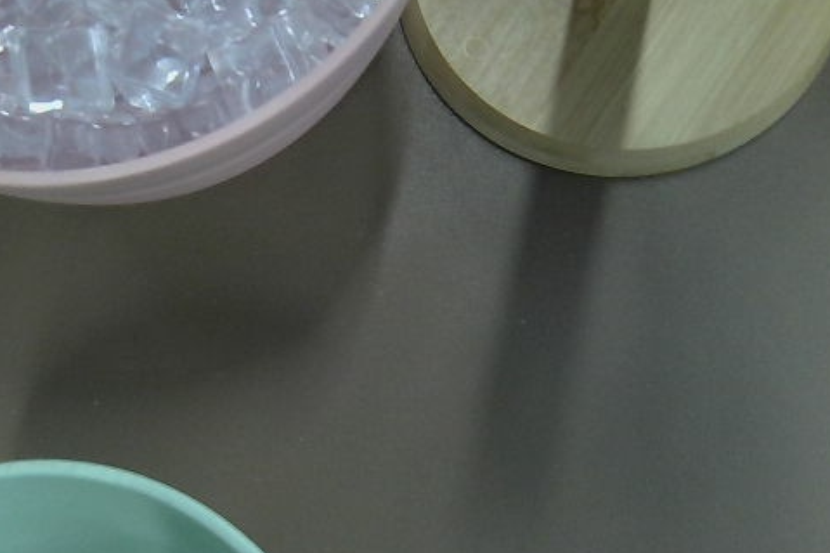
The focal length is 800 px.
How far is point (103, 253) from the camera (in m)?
0.286
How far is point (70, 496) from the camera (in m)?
0.193
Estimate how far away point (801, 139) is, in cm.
26.9
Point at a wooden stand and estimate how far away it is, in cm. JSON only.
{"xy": [602, 63], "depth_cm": 26.7}
